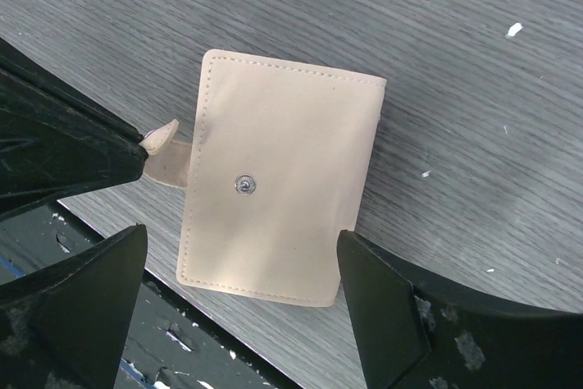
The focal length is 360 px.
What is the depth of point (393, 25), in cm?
14.7
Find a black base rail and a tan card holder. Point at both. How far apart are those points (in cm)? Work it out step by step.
Black base rail: pixel (167, 344), depth: about 21.6 cm
Tan card holder: pixel (282, 164), depth: about 14.7 cm
Gap in the image plane: about 12.1 cm
Depth gap = 21.6 - 14.7 = 6.9 cm
Total distance = sqrt(gap in the image plane^2 + depth gap^2) = sqrt(12.1^2 + 6.9^2) = 13.9 cm
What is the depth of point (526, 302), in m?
0.148
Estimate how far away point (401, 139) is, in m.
0.154
